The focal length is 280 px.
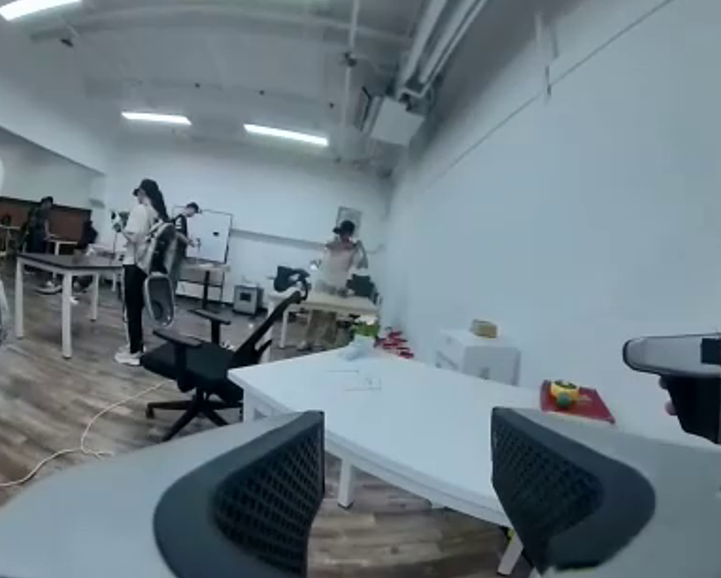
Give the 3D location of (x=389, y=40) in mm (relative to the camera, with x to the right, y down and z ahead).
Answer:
(208, -2597, 2368)

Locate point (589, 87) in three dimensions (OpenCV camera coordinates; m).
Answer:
(0.942, -0.859, 0.793)

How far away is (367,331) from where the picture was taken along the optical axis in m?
1.113

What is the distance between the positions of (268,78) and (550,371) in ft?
15.512

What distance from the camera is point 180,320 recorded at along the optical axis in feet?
12.626

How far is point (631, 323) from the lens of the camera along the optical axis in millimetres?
632

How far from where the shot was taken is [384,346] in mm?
2408

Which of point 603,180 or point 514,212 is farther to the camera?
point 514,212

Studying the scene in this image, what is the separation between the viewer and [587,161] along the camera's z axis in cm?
83.9

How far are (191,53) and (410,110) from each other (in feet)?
10.518

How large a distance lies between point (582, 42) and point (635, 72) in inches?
17.67

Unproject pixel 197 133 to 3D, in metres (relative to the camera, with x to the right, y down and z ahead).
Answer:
(-3.214, -2.880, 4.774)

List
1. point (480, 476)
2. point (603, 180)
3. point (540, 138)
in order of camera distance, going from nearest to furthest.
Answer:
1. point (480, 476)
2. point (603, 180)
3. point (540, 138)

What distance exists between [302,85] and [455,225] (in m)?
3.282

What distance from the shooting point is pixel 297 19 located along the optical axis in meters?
2.262

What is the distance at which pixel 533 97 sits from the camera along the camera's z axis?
119.5cm

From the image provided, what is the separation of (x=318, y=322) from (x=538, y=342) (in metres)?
2.994

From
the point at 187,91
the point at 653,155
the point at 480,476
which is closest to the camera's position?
the point at 480,476

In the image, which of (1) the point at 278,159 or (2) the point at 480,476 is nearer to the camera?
(2) the point at 480,476

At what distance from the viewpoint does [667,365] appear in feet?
0.484

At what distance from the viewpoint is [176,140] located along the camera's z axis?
192.45 inches

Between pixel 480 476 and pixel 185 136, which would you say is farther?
pixel 185 136

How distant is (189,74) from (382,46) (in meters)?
3.108
